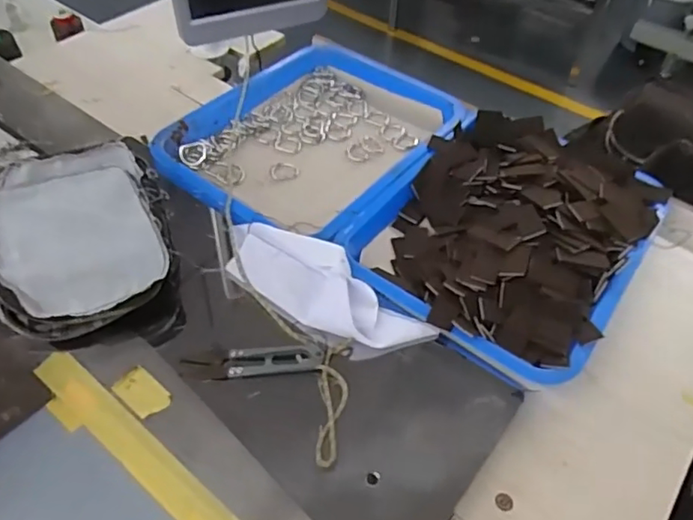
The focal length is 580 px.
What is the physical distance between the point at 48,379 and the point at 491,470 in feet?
1.027

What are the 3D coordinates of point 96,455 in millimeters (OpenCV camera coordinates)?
(-162, 127, 377)

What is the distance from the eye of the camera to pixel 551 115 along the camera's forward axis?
84.58 inches

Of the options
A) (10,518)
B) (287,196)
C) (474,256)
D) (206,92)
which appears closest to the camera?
(10,518)

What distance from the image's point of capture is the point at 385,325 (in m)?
0.446

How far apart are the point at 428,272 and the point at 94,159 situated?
11.84 inches

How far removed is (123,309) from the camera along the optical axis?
0.426 metres

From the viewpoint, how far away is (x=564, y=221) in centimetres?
51.1

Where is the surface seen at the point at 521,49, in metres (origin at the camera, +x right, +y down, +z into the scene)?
(0.791, -0.953, 2.637)

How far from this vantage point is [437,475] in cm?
38.0

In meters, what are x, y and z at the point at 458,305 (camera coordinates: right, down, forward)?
(0.087, 0.035, 0.456)

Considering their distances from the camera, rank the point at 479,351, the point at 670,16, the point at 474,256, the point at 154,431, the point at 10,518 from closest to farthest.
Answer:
the point at 10,518, the point at 154,431, the point at 479,351, the point at 474,256, the point at 670,16

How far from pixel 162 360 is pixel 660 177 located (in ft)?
1.620

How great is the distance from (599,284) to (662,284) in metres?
0.092

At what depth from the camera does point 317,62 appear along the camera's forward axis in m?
0.700

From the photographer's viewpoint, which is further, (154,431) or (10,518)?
(154,431)

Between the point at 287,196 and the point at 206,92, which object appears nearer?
the point at 287,196

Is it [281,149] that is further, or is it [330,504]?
[281,149]

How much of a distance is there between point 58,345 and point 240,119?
300 millimetres

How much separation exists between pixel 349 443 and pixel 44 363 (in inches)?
8.73

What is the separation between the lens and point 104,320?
16.83 inches

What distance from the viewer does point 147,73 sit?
2.279 ft

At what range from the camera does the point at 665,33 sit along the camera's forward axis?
212.6 cm
